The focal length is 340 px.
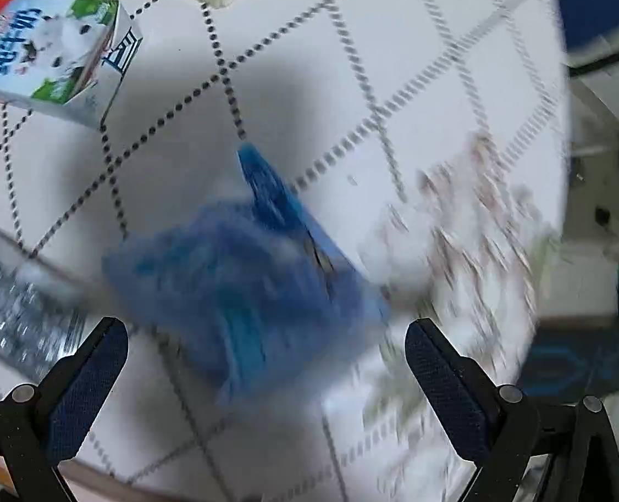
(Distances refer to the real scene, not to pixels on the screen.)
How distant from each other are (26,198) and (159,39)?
3.80 inches

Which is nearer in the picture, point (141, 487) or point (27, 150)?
point (27, 150)

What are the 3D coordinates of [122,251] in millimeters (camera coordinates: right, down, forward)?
(-77, 1, 125)

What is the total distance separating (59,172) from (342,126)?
126 millimetres

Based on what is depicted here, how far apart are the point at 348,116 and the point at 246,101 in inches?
1.72

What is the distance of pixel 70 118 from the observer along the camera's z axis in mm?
111

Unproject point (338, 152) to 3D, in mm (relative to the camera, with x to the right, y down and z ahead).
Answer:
(13, -40, 136)

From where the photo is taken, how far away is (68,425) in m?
0.059

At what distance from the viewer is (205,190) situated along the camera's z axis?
0.422 ft

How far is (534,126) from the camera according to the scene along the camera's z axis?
15.5cm

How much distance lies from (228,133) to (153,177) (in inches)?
1.40

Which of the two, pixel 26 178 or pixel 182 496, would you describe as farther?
pixel 182 496

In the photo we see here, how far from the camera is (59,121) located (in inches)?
4.46

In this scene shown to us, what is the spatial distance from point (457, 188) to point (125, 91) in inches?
6.15

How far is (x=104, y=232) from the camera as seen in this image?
0.122m

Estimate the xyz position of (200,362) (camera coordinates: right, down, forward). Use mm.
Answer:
(-45, 48, 134)

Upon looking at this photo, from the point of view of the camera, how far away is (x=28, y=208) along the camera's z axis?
11.4 centimetres

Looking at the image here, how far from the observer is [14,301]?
116 millimetres

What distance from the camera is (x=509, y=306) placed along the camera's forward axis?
6.32 inches

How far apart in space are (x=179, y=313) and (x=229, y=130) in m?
0.077
